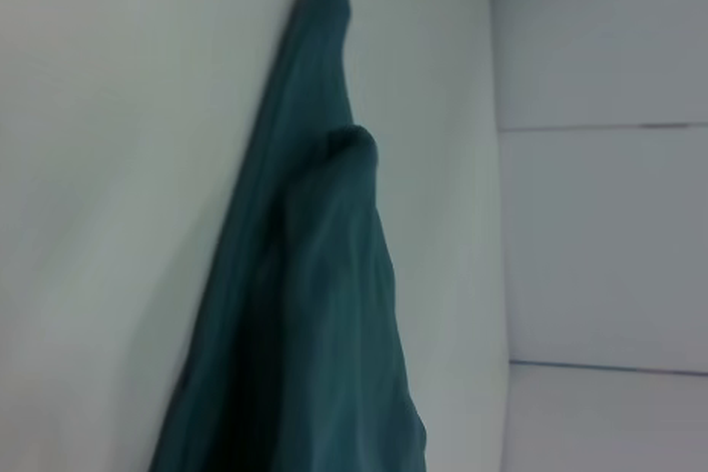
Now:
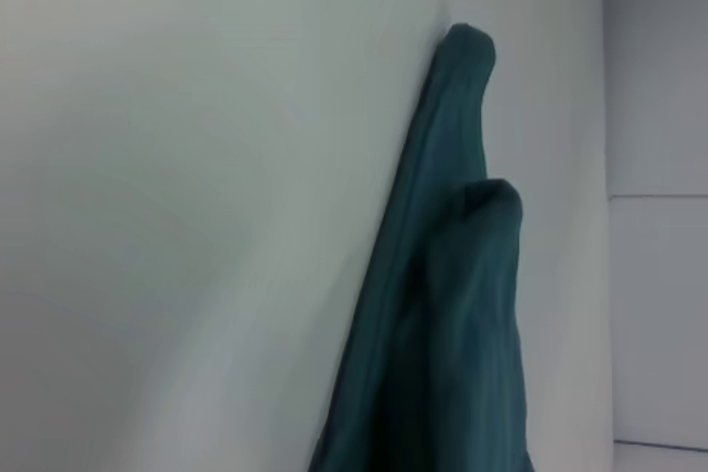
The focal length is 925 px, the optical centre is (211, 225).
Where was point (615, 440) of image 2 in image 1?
[511, 361]
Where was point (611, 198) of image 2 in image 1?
[502, 133]
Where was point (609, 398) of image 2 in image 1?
[506, 322]
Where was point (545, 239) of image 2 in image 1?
[428, 176]
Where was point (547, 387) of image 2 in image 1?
[434, 315]
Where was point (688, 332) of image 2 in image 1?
[577, 257]
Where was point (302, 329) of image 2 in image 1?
[157, 273]
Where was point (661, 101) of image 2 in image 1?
[545, 37]
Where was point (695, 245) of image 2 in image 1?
[580, 175]
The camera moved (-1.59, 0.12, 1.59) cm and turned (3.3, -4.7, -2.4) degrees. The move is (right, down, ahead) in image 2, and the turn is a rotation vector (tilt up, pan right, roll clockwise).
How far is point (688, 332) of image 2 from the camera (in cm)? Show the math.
In image 1: (577, 257)
Lens distortion: small
Corrected for the turn = (577, 257) rotated by (-3.3, 4.7, 2.4) degrees = (667, 330)
Parallax in x = 667 - 688 = -21 px
Pixels from centre = 667 - 211 = 456 px
Depth = (focal length × move right - pixels from centre × move ahead) / parallax = (925 × (-1.59) - 456 × 1.59) / (-21) = (-1470.75 - 725.04) / (-21) = -2195.79 / (-21) = 104.6 cm
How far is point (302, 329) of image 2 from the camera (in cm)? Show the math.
In image 1: (157, 273)
Lens distortion: small
Corrected for the turn = (157, 273) rotated by (-3.3, 4.7, 2.4) degrees = (230, 326)
Parallax in x = 230 - 302 = -72 px
Pixels from centre = 230 - 211 = 19 px
Depth = (focal length × move right - pixels from centre × move ahead) / parallax = (925 × (-1.59) - 19 × 1.59) / (-72) = (-1470.75 - 30.21) / (-72) = -1500.96 / (-72) = 20.8 cm
